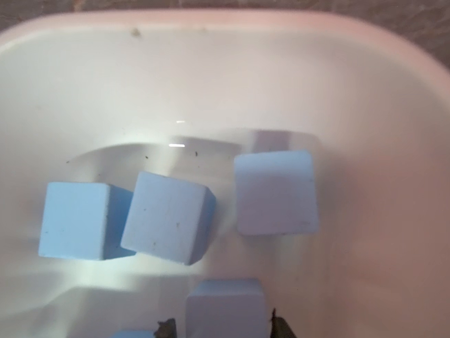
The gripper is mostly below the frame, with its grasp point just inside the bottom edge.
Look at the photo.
Compute the distance along the gripper's forward axis from the finger tips to the small blue cube located at (86, 209). Report lengths in centimetres. Round it.
Projected onto the approach axis, the distance from the fingertips to the small blue cube located at (86, 209) comes to 2 cm.

Q: lateral offset of the small blue cube located at (86, 209) from the end effector's fingertips. Report lengths in centimetres. Round it.
Relative to the jaws, the side-to-side position of the small blue cube located at (86, 209) is 6 cm to the left.

